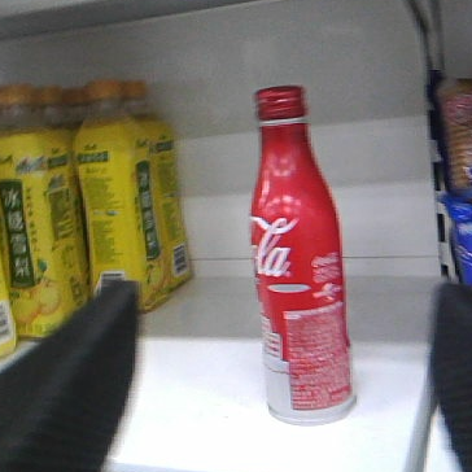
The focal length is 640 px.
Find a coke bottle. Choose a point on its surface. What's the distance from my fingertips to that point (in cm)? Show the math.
Where the fingertips would meet: pixel (294, 327), depth ≈ 12.0 cm
Coke bottle: pixel (295, 223), depth ≈ 34.8 cm
Forward = object depth − fingertip depth = 34.8 − 12.0 = 22.8 cm
Right of the fingertips ≈ 0.0 cm
Down from the fingertips ≈ 0.0 cm
Total distance = √(forward² + right² + down²) = √(22.8² + 0.0² + 0.0²) = 22.8 cm
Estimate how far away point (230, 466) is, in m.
0.324
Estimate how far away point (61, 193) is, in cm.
54.7
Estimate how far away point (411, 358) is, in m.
0.438
